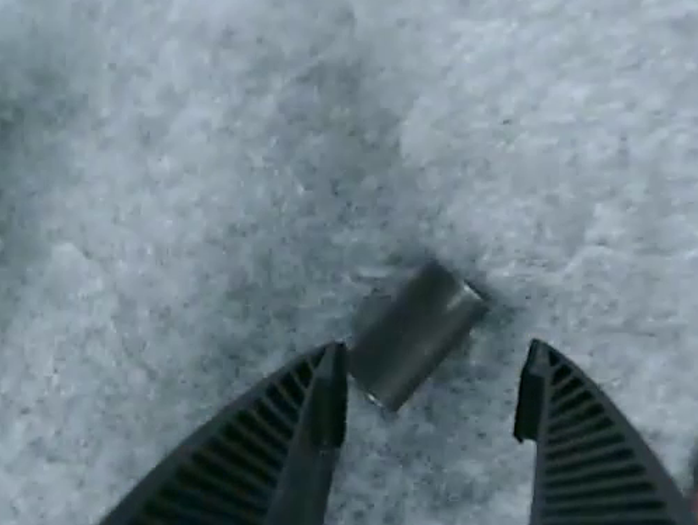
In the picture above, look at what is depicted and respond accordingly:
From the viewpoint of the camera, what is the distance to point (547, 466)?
0.301ft

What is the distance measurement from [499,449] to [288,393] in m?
0.057

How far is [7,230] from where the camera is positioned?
0.207 meters

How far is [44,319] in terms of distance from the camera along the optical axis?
0.634 ft

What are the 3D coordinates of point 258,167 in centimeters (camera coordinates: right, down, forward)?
(-2.6, -2.7, 18.3)

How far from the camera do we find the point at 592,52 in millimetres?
160

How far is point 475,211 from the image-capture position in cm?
15.9

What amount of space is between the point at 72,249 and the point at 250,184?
2.33 inches

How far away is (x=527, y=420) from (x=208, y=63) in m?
0.146

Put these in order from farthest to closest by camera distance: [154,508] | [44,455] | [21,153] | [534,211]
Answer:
[21,153] → [44,455] → [534,211] → [154,508]

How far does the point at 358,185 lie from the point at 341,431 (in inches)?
2.81

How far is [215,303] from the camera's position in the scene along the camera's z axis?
176mm

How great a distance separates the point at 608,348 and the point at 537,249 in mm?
28

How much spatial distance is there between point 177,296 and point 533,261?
0.098 meters

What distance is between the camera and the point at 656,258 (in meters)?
0.142

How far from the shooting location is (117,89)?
20.8 cm

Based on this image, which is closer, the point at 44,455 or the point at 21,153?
the point at 44,455

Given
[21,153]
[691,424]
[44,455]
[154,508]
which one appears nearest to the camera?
[154,508]

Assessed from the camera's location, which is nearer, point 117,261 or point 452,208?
point 452,208

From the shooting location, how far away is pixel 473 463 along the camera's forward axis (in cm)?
14.4

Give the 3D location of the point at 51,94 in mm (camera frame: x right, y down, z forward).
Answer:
(-99, -56, 217)

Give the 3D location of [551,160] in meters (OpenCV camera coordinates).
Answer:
(0.051, -0.026, 0.156)

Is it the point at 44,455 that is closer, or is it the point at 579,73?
the point at 579,73
